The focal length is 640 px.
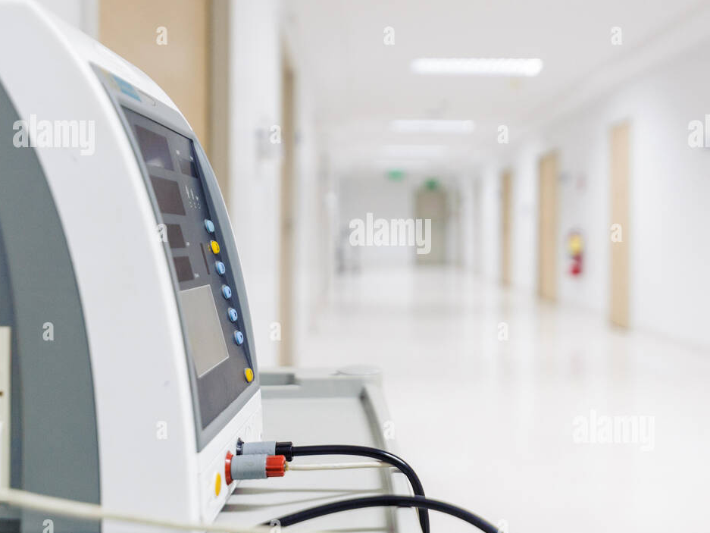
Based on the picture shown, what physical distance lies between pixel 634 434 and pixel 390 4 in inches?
139

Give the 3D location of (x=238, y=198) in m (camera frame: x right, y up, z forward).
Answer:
(-0.41, 0.24, 2.30)

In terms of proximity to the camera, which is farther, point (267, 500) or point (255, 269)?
point (255, 269)

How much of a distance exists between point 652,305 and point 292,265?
355 cm

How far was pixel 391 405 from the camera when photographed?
3.46 m

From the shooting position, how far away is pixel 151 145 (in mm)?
590

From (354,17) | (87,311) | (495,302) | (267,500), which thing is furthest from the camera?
(495,302)

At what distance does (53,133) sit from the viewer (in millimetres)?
497

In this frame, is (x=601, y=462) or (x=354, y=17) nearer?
(x=601, y=462)

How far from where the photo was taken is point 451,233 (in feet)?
64.1

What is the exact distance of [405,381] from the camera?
404cm

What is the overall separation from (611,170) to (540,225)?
9.70ft

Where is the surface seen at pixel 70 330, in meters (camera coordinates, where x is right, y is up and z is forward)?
(-0.22, -0.05, 0.51)

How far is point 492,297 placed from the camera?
977 centimetres

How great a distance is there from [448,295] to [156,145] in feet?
31.5

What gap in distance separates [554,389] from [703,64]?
3249mm

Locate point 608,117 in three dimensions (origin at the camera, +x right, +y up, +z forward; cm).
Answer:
(289, 170, 722)

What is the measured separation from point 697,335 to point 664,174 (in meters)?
1.57

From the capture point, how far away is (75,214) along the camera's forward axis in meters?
0.50

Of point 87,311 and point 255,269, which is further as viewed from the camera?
point 255,269

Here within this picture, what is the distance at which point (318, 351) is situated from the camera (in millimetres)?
5271

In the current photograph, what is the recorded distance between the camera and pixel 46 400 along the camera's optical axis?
1.69ft

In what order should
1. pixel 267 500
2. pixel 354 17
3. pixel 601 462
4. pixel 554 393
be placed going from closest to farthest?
pixel 267 500, pixel 601 462, pixel 554 393, pixel 354 17
